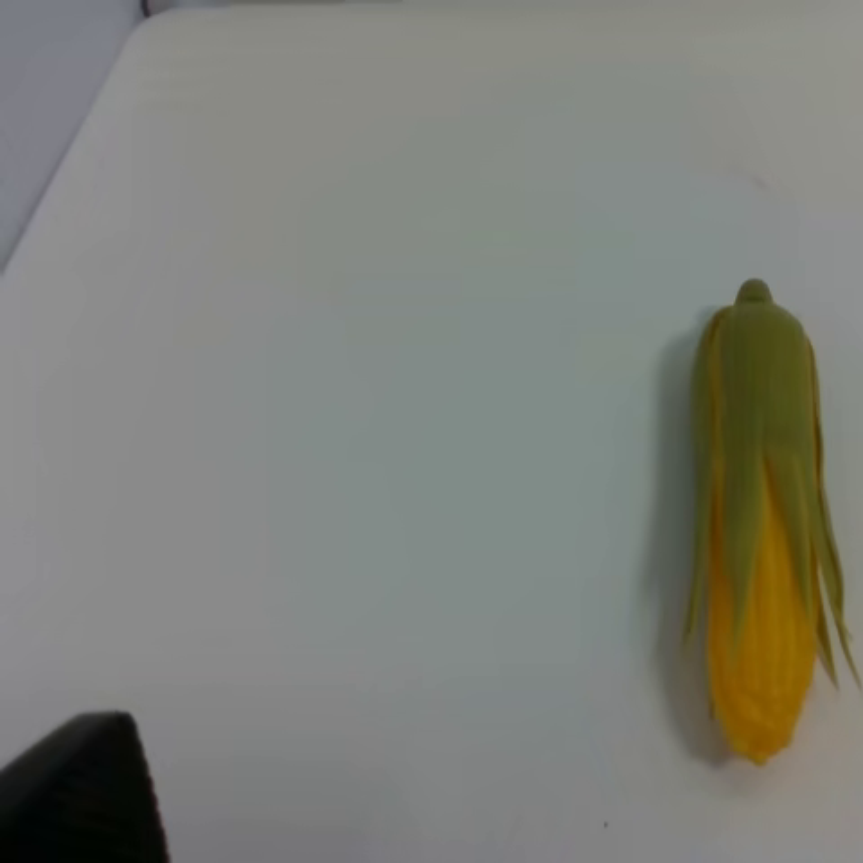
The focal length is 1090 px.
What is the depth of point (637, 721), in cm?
36.1
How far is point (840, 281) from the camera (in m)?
0.492
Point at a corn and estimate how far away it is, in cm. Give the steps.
Pixel: (759, 542)
Edge pixels: (694, 530), (828, 512)
Size in pixels = √((828 - 694)² + (530 - 512)²) = 135 px
Actual size ≈ 4.6 cm
Distance from the camera = focal length × actual size / size in pixels = 1090 × 4.6 / 135 = 37.1 cm
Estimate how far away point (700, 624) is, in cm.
37.7
